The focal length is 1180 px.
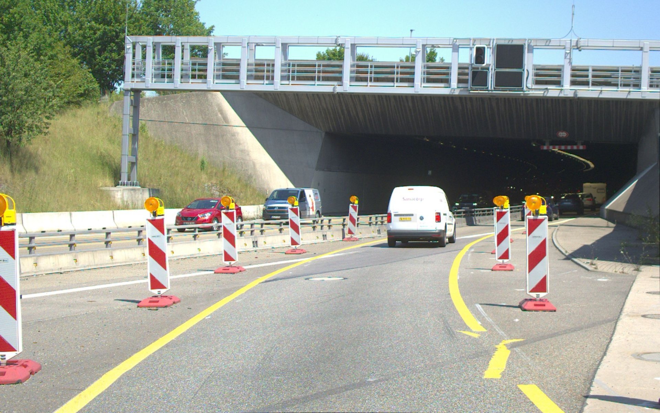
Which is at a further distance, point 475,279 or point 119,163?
point 119,163

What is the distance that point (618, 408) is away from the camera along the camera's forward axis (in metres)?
8.55

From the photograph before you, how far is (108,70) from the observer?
77.7m

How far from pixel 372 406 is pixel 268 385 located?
1162 mm

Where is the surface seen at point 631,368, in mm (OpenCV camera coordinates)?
(2733, 1483, 10606)

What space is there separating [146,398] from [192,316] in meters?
6.32

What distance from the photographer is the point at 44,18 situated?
6821cm

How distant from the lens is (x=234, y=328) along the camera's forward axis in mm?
13643

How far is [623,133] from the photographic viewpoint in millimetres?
77369

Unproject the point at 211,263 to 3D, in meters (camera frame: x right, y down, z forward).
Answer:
(-2.64, 1.36, 26.61)

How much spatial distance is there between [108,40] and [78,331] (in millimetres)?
64008

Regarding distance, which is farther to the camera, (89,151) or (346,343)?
(89,151)

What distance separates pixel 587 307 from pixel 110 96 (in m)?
61.2

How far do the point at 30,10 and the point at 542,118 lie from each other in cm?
3336

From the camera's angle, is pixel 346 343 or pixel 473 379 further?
pixel 346 343

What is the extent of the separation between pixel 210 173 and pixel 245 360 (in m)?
61.6

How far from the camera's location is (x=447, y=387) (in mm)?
9397

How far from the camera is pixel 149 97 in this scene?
63009 millimetres

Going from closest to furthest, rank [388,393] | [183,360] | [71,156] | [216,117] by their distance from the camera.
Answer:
[388,393] < [183,360] < [71,156] < [216,117]

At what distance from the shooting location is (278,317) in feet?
48.2

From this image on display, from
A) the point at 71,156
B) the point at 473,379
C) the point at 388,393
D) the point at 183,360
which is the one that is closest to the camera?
the point at 388,393

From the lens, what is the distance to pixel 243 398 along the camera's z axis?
889 cm

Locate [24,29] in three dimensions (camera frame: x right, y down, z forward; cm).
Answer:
(-1722, -976, 6685)
